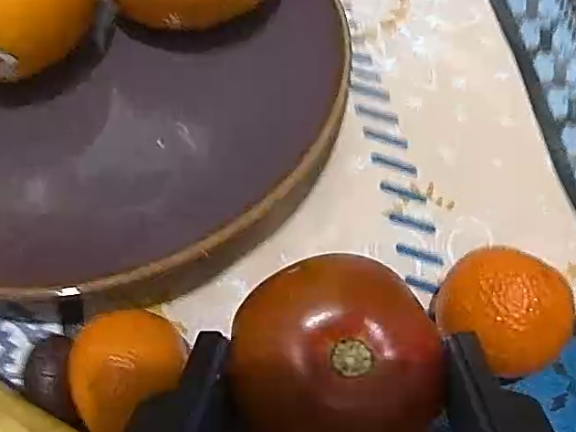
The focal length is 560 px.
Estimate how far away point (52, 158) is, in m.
0.158
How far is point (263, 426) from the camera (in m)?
0.105
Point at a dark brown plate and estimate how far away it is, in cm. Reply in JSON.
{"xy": [103, 173], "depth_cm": 15.9}
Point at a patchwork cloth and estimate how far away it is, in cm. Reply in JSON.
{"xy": [549, 20], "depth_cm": 21.2}
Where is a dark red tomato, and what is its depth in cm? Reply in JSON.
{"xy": [337, 379], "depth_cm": 10.1}
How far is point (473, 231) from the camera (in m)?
0.174
